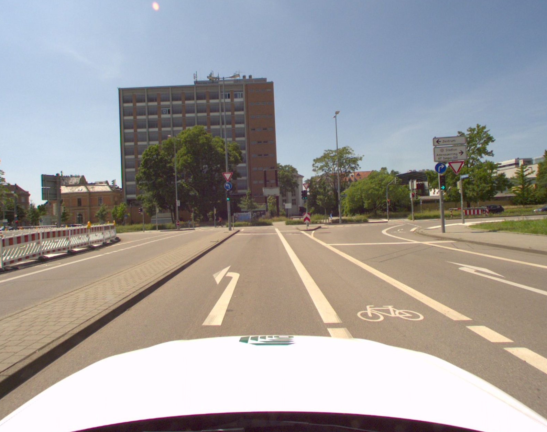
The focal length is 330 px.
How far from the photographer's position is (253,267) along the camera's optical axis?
9231mm

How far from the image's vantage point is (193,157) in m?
63.2

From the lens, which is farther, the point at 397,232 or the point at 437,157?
the point at 397,232

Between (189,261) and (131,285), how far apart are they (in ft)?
11.3

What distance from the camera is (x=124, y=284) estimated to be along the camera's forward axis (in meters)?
6.74

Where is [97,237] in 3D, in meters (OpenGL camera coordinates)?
(-9.78, -1.18, -18.12)

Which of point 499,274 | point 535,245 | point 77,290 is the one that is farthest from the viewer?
point 535,245

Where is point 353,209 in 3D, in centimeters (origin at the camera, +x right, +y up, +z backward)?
(1590, 132, -6786)

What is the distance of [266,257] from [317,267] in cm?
267

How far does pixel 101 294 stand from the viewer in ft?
19.0

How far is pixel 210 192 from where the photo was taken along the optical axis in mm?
65400

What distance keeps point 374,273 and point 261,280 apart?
279 centimetres

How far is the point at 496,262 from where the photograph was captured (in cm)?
959

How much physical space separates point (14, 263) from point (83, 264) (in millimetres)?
2334

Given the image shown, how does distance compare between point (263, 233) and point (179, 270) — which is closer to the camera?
point (179, 270)

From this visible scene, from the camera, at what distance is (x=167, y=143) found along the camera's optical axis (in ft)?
221

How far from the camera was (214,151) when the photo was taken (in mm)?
64942

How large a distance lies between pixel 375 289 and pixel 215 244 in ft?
31.6

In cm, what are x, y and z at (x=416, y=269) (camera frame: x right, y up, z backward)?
(364, -134, -869)

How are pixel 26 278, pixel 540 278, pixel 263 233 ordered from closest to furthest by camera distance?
pixel 540 278 → pixel 26 278 → pixel 263 233

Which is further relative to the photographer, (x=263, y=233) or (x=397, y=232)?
(x=263, y=233)

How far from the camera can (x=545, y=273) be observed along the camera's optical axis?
7.89 meters

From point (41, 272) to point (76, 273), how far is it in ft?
5.81
